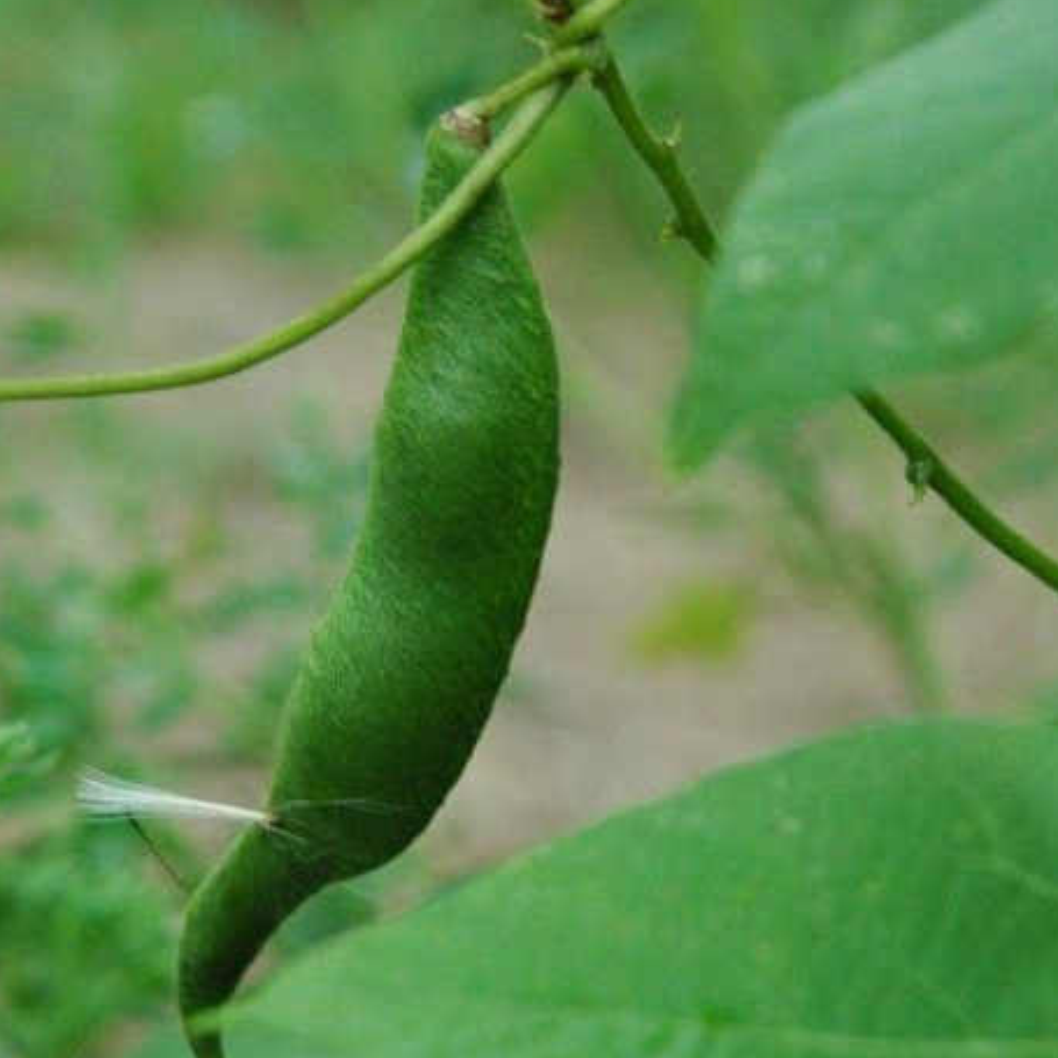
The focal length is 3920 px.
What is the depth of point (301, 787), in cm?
24.1
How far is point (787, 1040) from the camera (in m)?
0.207
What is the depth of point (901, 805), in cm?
21.4
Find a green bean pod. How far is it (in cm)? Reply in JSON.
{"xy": [403, 596], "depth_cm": 23.6}
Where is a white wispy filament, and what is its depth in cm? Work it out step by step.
Location: (154, 803)
Edges: (77, 791), (270, 819)
Size in the image = √((270 - 77)² + (819 - 791)²) = 195 px
Real size ≈ 1.3 cm
Distance = focal length · real size / size in the image = 3920 · 1.3 / 195 = 26.1 cm
